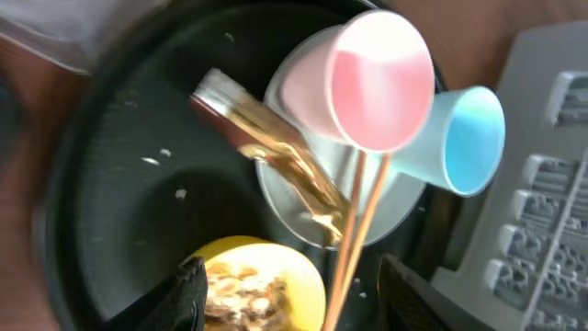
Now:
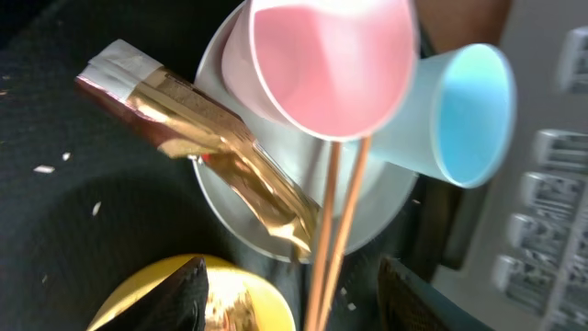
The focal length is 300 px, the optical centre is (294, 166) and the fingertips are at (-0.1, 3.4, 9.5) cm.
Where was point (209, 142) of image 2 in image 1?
[275, 148]
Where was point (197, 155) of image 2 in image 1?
[263, 158]
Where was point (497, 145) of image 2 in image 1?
[493, 164]
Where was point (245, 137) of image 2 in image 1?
[303, 146]
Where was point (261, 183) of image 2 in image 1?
[311, 182]
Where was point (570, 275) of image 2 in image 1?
[544, 283]
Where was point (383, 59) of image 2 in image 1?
[408, 95]
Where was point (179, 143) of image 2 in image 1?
[254, 147]
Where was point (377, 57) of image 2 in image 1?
[404, 93]
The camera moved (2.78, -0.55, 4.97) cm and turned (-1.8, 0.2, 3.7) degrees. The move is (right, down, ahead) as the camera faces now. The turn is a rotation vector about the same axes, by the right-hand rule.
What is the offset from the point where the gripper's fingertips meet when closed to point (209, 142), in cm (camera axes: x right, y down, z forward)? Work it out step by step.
In image 1: (275, 148)
Lens distortion: small
Corrected for the turn = (275, 148) rotated by (1.8, -0.2, -3.7) degrees = (272, 140)
Shift in x = 272 - 209 = 63 px
Pixels from centre = 272 - 294 = -22 px
Depth = (focal length × move right - pixels from centre × move ahead) / shift = (300 × 2.78 - (-22) × 4.97) / 63 = (834 - (-109.34)) / 63 = 943.34 / 63 = 15.0 cm
Right of the camera = (x - centre x) × depth / focal length = (209 - 294) × 15.0 / 300 = -4.2 cm
Down from the camera = (y - centre y) × depth / focal length = (142 - 166) × 15.0 / 300 = -1.2 cm
From the fingertips = (right, down, depth) - fingertips = (-4.2, -1.2, 15.0) - (-0.1, 3.4, 9.5) = (-4.1, -4.6, 5.5) cm
Between the fingers? no
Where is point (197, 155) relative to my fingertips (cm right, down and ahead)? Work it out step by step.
In image 1: (263, 158)
Lens distortion: small
Corrected for the turn = (263, 158) rotated by (1.8, -0.2, -3.7) degrees = (261, 151)
Shift in x = 261 - 197 = 64 px
Pixels from centre = 261 - 294 = -33 px
Depth = (focal length × move right - pixels from centre × move ahead) / shift = (300 × 2.78 - (-33) × 4.97) / 64 = (834 - (-164.01)) / 64 = 998.01 / 64 = 15.6 cm
Right of the camera = (x - centre x) × depth / focal length = (197 - 294) × 15.6 / 300 = -5.0 cm
Down from the camera = (y - centre y) × depth / focal length = (155 - 166) × 15.6 / 300 = -0.6 cm
From the fingertips = (right, down, depth) - fingertips = (-5.0, -0.6, 15.6) - (-0.1, 3.4, 9.5) = (-4.9, -4.0, 6.1) cm
Between the fingers? no
